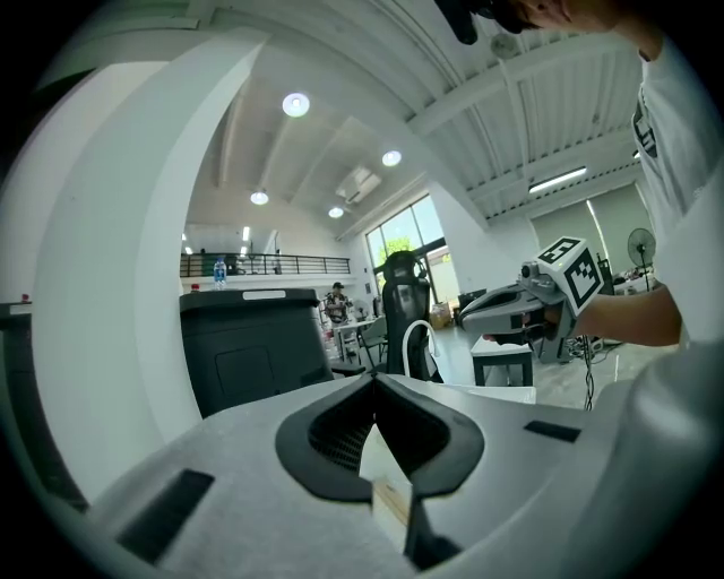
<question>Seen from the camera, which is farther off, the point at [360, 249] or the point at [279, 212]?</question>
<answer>The point at [360, 249]</answer>
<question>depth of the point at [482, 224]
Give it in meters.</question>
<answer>3.58 metres</answer>
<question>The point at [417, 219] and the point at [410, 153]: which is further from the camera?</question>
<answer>The point at [417, 219]</answer>
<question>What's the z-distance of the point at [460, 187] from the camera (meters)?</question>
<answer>2.20 metres</answer>
